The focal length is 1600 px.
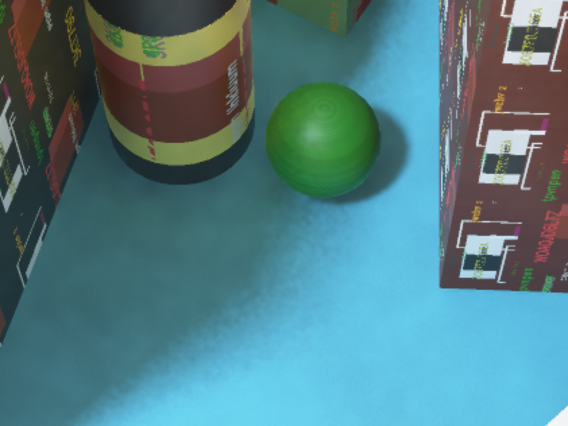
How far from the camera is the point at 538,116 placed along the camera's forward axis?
47.9 centimetres

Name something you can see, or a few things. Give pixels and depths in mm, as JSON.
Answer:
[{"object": "ball", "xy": [323, 139], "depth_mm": 568}, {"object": "box", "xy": [561, 57], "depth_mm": 451}]

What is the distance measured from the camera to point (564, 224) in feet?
1.76

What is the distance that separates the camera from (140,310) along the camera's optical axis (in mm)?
580

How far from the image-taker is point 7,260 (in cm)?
55.5

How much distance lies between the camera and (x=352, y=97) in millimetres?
578

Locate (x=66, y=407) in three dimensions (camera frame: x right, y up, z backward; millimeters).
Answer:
(-76, -69, -562)

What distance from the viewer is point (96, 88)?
0.61 meters

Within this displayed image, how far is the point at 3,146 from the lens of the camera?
52.1cm

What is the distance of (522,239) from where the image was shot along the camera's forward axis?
1.794 ft
